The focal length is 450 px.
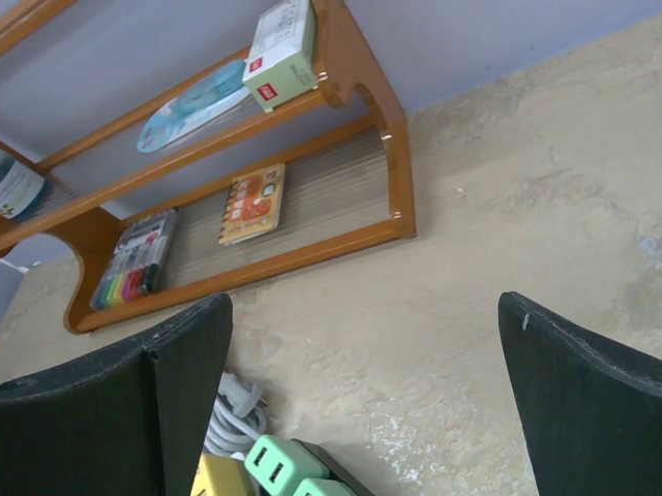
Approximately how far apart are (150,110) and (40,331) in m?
0.425

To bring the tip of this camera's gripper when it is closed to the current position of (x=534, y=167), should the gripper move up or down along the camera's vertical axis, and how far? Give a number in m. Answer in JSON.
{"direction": "up", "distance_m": 0.092}

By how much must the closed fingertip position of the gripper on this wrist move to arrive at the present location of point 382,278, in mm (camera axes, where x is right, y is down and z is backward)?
(38, 11, -278)

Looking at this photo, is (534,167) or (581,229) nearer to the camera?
(581,229)

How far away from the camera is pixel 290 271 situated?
1.633 ft

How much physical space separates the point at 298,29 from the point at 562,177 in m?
0.254

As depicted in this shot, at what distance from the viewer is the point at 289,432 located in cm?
39.2

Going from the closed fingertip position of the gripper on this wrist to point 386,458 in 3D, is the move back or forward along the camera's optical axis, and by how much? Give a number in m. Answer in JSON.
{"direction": "forward", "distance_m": 0.185}

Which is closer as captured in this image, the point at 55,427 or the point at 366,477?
the point at 55,427

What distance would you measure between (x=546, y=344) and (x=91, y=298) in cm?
66.6

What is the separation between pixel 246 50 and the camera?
1.535 feet

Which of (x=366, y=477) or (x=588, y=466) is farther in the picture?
(x=366, y=477)

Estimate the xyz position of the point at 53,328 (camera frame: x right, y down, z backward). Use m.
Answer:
(-0.418, 0.121, -0.709)

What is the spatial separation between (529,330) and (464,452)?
23.0 cm

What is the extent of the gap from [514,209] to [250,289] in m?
0.296

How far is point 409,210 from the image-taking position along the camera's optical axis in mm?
425

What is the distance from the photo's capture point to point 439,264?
0.401 metres

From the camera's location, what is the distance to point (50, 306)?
0.754 meters

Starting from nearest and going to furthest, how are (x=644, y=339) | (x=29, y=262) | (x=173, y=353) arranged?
(x=173, y=353) < (x=644, y=339) < (x=29, y=262)

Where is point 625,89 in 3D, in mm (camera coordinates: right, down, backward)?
(272, -147, -392)

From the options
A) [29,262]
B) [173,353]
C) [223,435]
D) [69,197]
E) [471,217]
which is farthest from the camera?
[29,262]

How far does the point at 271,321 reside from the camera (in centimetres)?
47.3

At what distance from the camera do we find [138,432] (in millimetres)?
93

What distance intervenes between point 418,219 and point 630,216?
184mm

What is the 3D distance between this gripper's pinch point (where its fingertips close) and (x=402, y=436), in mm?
231

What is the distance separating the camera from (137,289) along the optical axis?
58.1 cm

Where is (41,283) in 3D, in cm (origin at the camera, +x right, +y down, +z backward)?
(-49.8, 6.2, -81.4)
